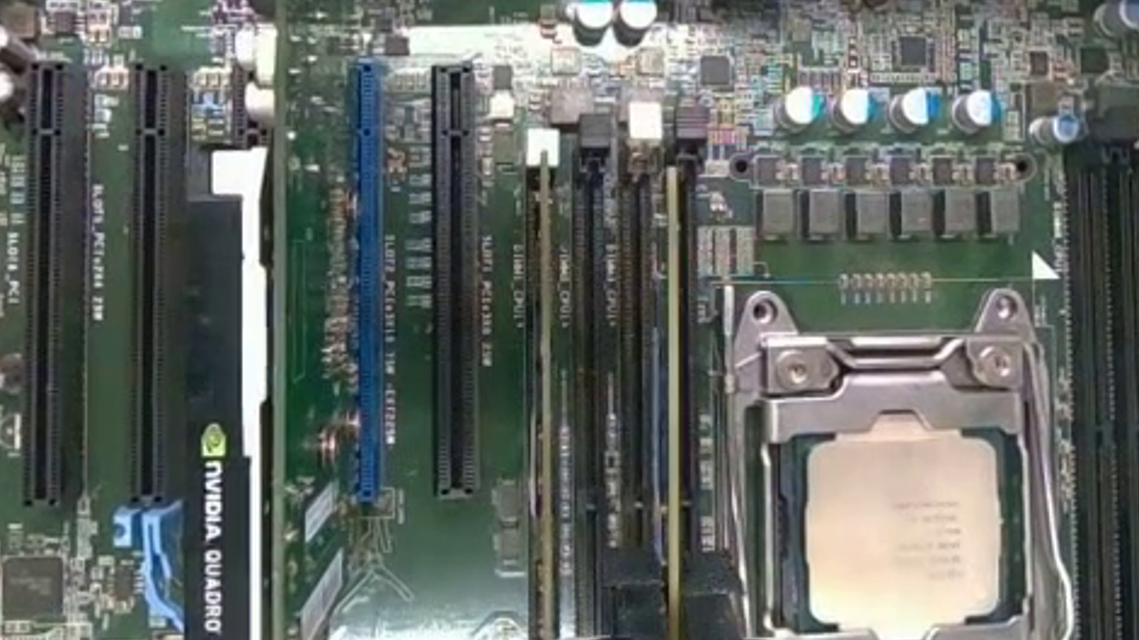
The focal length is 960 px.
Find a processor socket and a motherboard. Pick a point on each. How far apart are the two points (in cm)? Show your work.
Processor socket: at (893, 522), depth ≈ 20.7 cm
Motherboard: at (854, 42), depth ≈ 21.9 cm
Difference in the image plane ≈ 10.6 cm
Depth difference = 21.9 - 20.7 = 1.2 cm
Distance = sqrt(difference in the image plane^2 + depth difference^2) = sqrt(10.6^2 + 1.2^2) = 10.7 cm
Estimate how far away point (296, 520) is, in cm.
14.0
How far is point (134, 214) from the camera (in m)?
0.198
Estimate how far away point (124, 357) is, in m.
0.200
